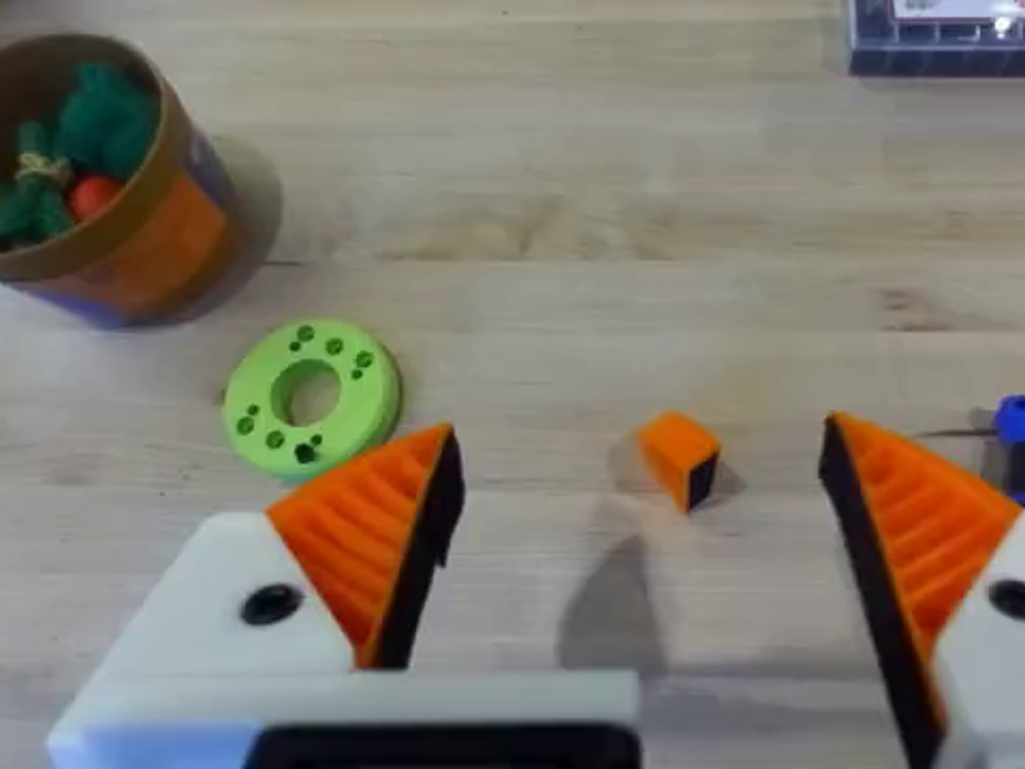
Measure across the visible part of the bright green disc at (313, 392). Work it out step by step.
Actual size ≈ 9.4 cm
Edges: (228, 435), (392, 353)
Size in the image = √((392 - 228)² + (435 - 353)²) = 183 px
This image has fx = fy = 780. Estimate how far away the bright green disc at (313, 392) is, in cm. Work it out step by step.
Distance = focal length × actual size / size in the image = 780 × 9.4 / 183 = 40.1 cm
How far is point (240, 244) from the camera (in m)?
0.474
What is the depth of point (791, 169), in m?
0.478
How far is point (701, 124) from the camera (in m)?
0.493
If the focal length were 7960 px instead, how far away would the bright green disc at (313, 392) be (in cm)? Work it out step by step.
Distance = focal length × actual size / size in the image = 7960 × 9.4 / 183 = 408.9 cm
